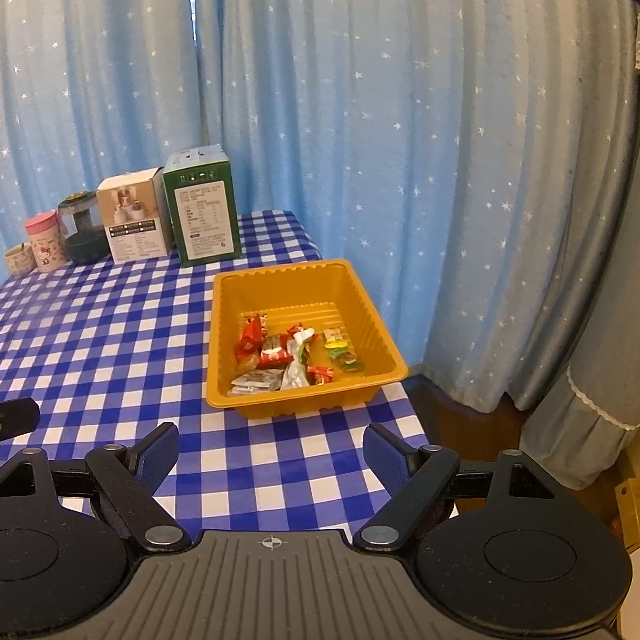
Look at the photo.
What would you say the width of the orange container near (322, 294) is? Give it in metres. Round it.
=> Just about 0.21 metres.
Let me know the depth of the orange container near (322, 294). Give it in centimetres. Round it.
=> I'd estimate 58 centimetres.
